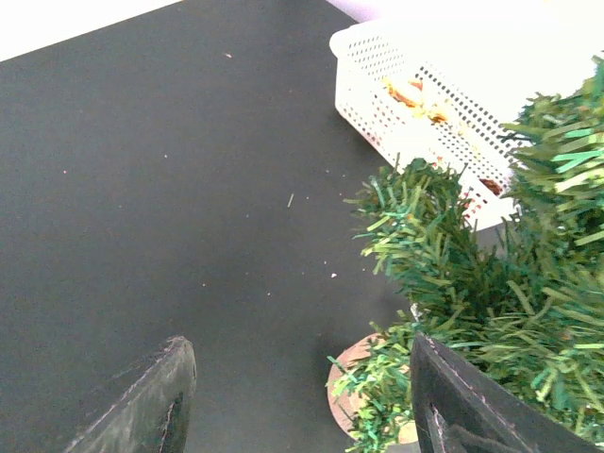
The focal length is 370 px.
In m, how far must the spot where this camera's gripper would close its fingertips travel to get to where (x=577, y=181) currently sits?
0.093

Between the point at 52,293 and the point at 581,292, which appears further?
the point at 52,293

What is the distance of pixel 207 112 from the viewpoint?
0.501 m

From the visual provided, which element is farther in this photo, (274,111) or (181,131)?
(274,111)

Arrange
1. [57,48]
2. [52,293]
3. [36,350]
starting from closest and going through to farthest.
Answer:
[36,350]
[52,293]
[57,48]

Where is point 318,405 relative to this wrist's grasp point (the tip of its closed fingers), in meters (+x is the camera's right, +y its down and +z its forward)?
(0.014, 0.134, 0.254)

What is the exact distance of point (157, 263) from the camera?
377 mm

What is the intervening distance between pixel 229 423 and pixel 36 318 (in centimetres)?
19.3

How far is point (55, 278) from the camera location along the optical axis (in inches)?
13.50

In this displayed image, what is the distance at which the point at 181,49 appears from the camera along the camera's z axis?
553 mm

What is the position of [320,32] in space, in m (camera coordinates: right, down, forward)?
(0.031, -0.362, 0.680)

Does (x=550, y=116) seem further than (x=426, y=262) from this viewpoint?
No

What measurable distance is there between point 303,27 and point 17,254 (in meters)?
0.576

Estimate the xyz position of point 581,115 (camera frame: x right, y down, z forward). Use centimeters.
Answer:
(8.2, -3.3, 10.8)

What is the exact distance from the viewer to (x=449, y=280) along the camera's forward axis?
6.71 inches

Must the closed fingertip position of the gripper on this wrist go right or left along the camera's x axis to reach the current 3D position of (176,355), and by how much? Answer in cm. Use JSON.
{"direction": "left", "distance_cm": 2.9}

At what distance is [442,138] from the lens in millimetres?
601

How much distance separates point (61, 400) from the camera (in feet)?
0.976

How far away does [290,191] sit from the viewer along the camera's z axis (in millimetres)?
471

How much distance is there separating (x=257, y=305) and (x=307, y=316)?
0.054 m

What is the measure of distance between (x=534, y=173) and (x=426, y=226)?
5.2 centimetres

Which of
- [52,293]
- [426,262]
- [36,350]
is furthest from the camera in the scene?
[52,293]

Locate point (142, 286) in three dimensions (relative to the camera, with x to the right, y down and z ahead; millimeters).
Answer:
(-157, 56, 361)

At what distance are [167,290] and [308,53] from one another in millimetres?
474

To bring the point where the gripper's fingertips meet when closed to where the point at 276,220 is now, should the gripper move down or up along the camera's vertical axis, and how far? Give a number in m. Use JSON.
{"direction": "up", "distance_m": 0.043}

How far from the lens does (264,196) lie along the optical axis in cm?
45.5

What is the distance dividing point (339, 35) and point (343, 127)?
0.416 feet
